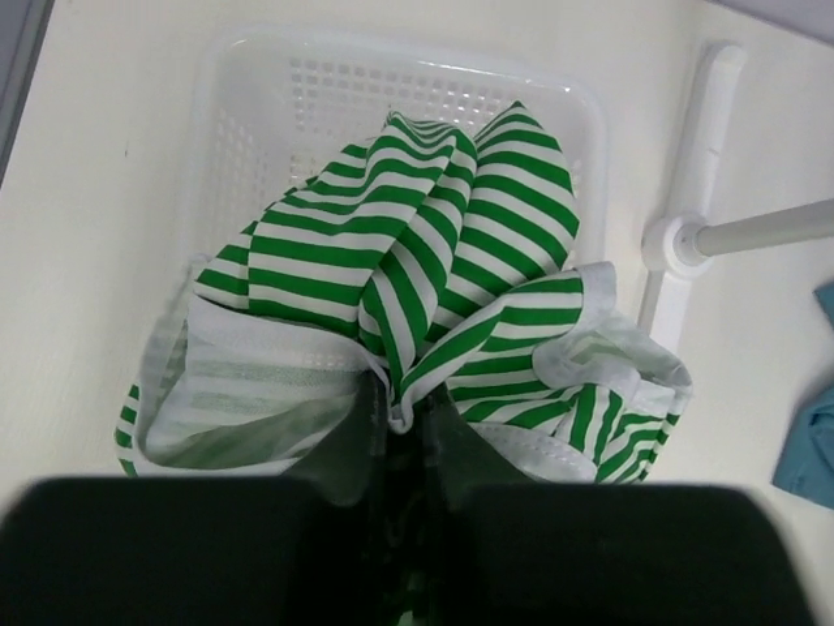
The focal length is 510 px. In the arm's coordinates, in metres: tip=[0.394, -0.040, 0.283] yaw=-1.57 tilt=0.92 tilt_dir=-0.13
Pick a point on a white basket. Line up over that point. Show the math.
White basket: at (284, 97)
Spot straight below the gripper: (360, 355)
Gap right in the image ~ -0.059 m
Gap up in the image ~ 0.180 m
Image right, in the arm's axes = (cos(yaw), sin(yaw)) = (cos(-1.57), sin(-1.57)) = (0.001, -1.000)
Image up, in the arm's axes = (-sin(yaw), cos(yaw)) = (1.000, 0.001)
Move = gap right * image right + gap up * image up = -0.059 * (0.001, -1.000) + 0.180 * (1.000, 0.001) = (0.180, 0.059) m
Target = tip + move = (0.394, -0.040) + (0.180, 0.059) = (0.574, 0.019) m
Length of the move = sqrt(0.180**2 + 0.059**2) = 0.189 m
Lined up before the move (within 0.02 m)? 0.189 >= 0.02, so no
